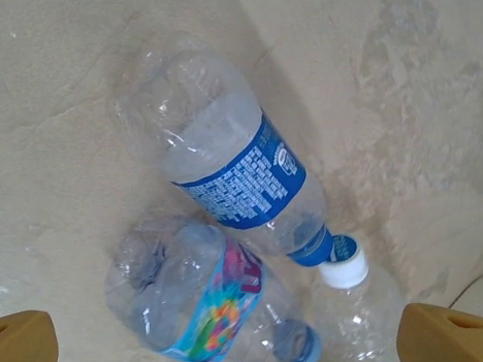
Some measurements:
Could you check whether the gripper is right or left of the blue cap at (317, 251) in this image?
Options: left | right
left
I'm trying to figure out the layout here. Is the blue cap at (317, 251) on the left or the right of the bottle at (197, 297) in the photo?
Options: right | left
right
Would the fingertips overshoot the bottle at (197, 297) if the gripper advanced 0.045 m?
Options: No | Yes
No
